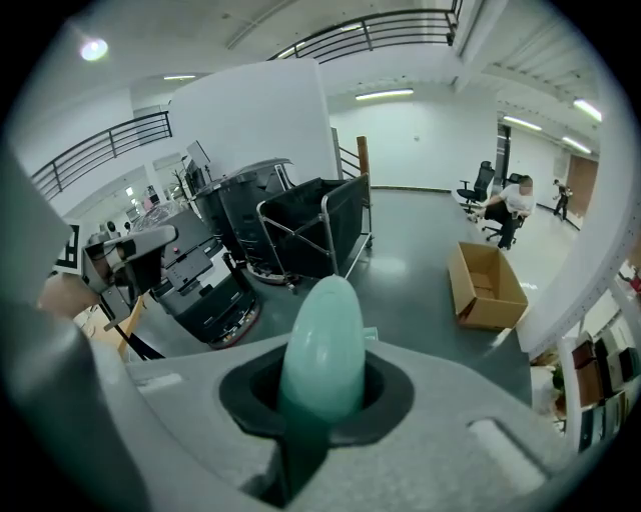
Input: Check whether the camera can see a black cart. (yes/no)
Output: yes
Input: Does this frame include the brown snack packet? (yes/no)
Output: no
